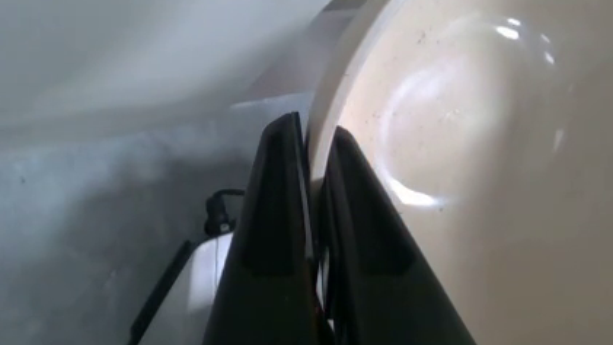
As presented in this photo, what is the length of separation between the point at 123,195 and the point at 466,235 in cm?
63.6

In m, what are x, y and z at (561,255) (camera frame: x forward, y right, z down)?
(0.200, 0.103, 0.034)

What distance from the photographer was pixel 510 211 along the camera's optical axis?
0.204 meters

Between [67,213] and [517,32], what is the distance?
0.686 meters

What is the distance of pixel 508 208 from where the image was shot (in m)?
0.204

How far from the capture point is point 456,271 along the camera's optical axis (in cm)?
19.8

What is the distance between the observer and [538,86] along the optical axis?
0.189 metres

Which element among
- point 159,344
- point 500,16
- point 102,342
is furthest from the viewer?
point 102,342

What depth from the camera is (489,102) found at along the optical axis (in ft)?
0.624

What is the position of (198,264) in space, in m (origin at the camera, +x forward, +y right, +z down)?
(0.532, -0.122, 0.104)

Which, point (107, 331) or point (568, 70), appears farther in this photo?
point (107, 331)

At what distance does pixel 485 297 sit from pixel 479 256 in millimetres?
16

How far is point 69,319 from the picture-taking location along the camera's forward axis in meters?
0.687

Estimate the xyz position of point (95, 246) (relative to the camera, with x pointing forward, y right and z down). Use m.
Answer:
(0.708, -0.323, 0.114)

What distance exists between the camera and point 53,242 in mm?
682

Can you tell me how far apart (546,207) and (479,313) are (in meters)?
0.052

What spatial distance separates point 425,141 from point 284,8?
0.820 feet

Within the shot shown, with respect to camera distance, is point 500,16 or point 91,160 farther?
point 91,160

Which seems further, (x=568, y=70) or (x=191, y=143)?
(x=191, y=143)

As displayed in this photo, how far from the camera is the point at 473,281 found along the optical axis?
0.199 meters

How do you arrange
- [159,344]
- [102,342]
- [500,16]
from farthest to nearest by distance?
[102,342], [159,344], [500,16]

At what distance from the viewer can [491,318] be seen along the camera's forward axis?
194 mm
